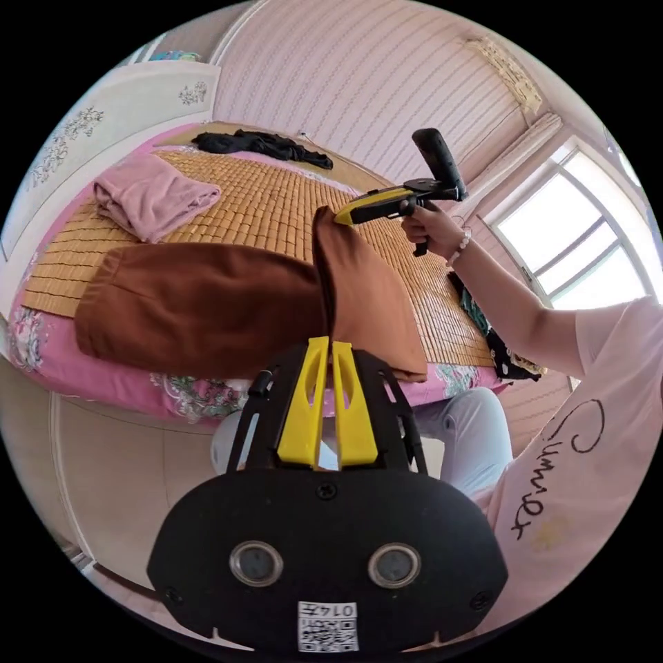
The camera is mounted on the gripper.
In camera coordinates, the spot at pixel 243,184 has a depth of 51.4cm.
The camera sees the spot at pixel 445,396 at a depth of 56.1cm.
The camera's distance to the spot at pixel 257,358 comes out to 28.5cm.
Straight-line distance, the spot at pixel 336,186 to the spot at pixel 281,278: 85.9cm.
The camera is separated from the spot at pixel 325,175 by 88.3cm.
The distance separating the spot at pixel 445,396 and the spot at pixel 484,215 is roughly 237.9cm.
